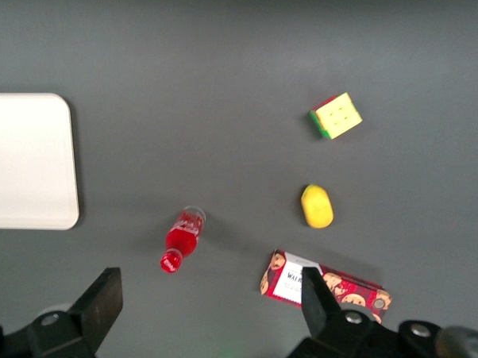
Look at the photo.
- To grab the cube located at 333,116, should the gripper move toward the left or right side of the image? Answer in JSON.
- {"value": "right"}
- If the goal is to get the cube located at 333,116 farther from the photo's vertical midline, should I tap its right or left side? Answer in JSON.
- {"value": "left"}
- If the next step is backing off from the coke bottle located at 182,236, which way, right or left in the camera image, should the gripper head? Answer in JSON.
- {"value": "right"}
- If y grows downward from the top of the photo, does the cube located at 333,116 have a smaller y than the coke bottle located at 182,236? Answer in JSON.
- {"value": "yes"}
